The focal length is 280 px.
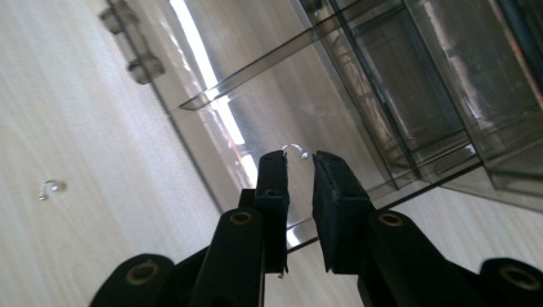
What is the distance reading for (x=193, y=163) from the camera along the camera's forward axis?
0.540 feet

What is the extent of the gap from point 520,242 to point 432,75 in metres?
0.108

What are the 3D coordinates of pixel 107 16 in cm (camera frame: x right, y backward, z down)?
(-7.0, -11.8, -5.9)

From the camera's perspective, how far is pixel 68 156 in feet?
0.547

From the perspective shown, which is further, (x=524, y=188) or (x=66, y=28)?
(x=66, y=28)

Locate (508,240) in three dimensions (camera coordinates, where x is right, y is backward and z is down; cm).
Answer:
(13.6, -16.0, 5.0)

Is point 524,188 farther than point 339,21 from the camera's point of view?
No

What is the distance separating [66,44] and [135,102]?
0.054 m

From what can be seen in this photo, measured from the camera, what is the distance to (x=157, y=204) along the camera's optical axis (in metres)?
0.166

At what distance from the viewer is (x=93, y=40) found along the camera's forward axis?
163mm

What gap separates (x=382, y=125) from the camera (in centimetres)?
15.9

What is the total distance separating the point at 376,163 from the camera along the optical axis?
0.160 meters

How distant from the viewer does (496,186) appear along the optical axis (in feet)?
0.282

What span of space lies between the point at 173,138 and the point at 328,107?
0.303ft

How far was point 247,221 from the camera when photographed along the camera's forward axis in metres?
0.066

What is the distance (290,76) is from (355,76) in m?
0.037

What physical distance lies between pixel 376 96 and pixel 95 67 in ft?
0.540

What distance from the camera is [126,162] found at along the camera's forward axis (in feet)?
0.544

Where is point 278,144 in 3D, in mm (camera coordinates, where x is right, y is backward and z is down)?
(4, -162, -5)

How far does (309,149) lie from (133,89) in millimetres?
109

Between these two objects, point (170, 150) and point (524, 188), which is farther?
point (170, 150)
